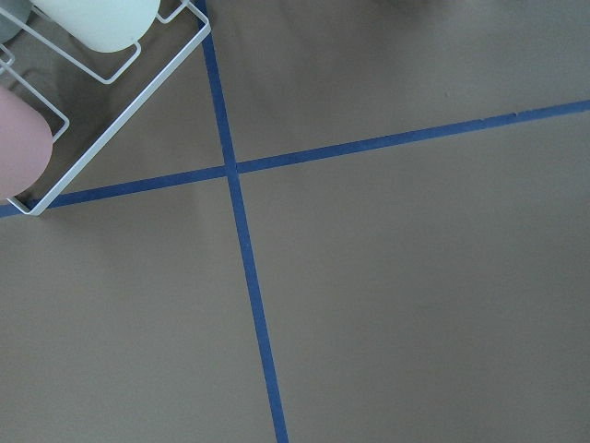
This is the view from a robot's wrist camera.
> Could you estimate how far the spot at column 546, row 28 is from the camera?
About 40.0 cm
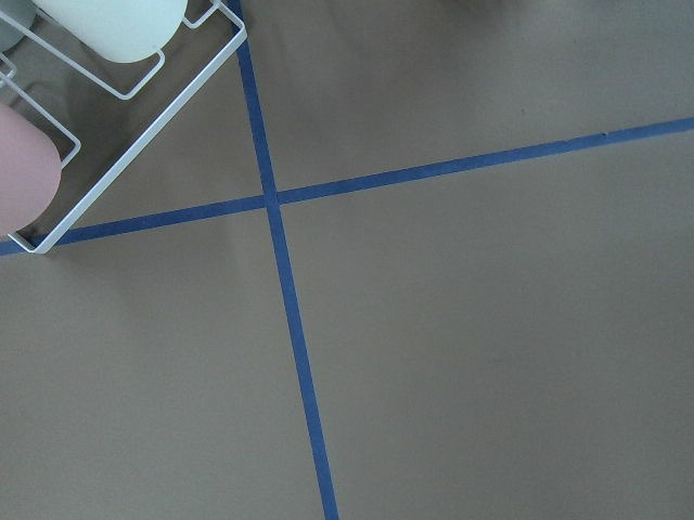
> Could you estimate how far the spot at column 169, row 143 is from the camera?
About 37.5 cm
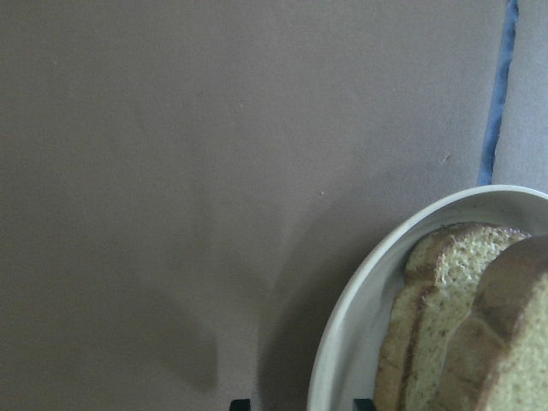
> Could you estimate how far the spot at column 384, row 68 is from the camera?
About 19.4 cm
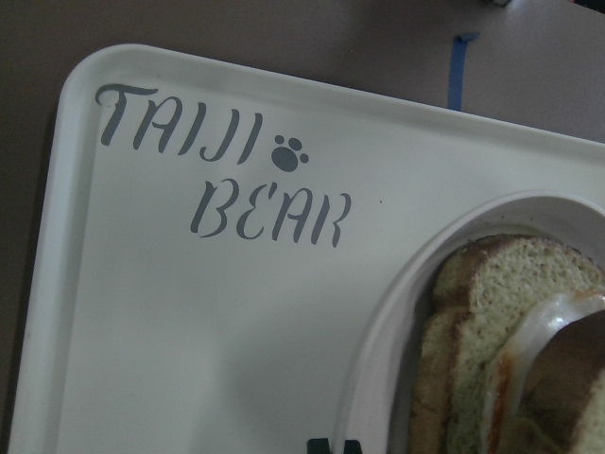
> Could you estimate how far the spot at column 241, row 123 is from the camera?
About 21.3 cm
